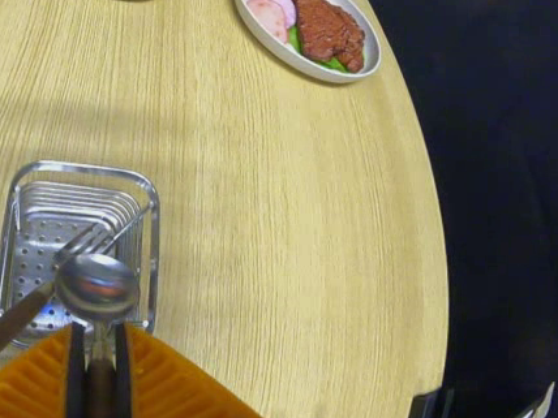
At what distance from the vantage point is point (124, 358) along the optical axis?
11.5 centimetres

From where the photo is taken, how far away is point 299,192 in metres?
0.39

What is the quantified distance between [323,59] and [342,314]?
300 millimetres

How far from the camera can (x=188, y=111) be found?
0.36m

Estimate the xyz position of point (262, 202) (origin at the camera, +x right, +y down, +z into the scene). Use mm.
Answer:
(-14, -6, 361)

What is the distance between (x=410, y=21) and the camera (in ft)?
2.62

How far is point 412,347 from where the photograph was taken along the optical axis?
40.2 centimetres

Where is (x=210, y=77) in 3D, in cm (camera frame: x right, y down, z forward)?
(-5.9, -14.1, 38.2)

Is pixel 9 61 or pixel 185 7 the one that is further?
pixel 185 7

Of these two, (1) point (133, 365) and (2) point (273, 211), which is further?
(2) point (273, 211)

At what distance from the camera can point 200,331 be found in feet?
0.97

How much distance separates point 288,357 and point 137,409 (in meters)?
0.25

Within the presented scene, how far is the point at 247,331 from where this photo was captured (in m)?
0.32

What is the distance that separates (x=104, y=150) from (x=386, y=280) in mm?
294

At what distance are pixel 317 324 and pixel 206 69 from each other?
0.28 m

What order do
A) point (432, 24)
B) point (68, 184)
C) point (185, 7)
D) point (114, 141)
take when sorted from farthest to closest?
1. point (432, 24)
2. point (185, 7)
3. point (114, 141)
4. point (68, 184)

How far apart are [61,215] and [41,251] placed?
33 millimetres

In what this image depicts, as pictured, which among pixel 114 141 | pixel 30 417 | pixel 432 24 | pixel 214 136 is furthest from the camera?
pixel 432 24

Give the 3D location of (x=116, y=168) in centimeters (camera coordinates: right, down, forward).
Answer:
(-11.8, -3.4, 29.5)

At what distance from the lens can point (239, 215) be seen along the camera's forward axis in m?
0.34

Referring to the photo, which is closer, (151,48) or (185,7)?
(151,48)

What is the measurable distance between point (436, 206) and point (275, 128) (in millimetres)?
231

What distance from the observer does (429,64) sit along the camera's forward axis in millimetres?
866
